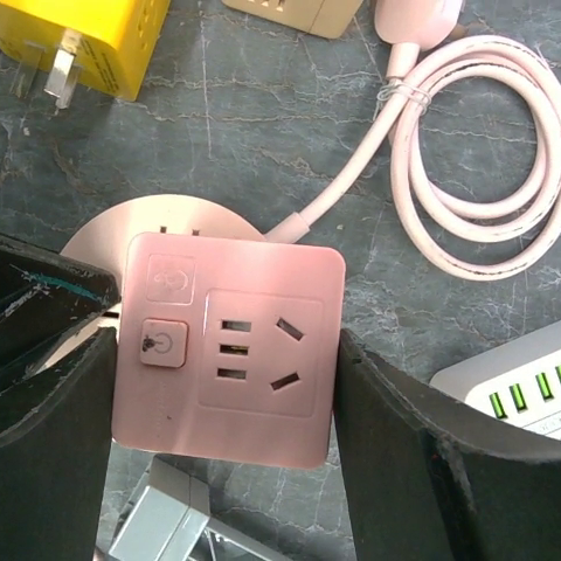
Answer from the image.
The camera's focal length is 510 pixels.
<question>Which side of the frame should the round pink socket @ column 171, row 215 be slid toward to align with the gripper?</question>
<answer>right</answer>
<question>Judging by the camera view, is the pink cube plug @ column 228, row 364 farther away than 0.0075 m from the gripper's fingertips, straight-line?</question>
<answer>yep</answer>
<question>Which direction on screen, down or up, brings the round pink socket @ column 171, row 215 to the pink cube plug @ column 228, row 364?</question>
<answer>down</answer>
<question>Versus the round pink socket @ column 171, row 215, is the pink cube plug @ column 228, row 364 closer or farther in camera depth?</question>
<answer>closer</answer>
